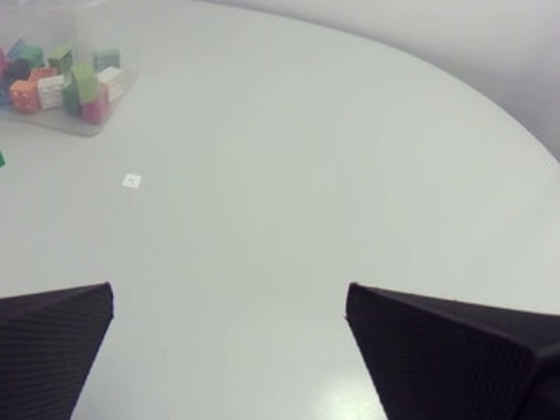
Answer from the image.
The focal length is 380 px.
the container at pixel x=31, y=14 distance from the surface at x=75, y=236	199mm
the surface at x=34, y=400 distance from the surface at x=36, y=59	335mm
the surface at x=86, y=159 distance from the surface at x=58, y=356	323mm
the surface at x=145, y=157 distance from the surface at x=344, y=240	213mm
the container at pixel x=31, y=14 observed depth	240mm
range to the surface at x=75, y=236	297mm
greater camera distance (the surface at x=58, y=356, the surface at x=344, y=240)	the surface at x=344, y=240
